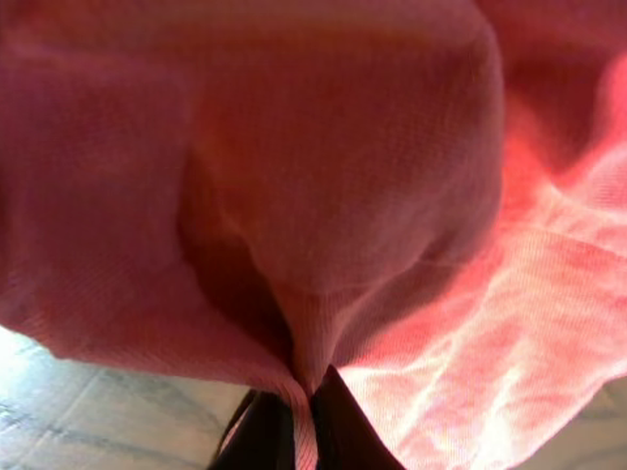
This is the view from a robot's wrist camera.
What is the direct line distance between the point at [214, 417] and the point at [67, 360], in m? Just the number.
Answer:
0.040
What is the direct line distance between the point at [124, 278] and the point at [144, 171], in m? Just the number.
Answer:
0.021
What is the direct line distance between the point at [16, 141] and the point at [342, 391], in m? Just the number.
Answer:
0.067
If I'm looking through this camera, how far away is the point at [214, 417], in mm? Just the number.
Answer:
106
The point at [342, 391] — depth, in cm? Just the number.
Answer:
7.7
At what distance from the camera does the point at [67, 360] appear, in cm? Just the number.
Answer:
8.1
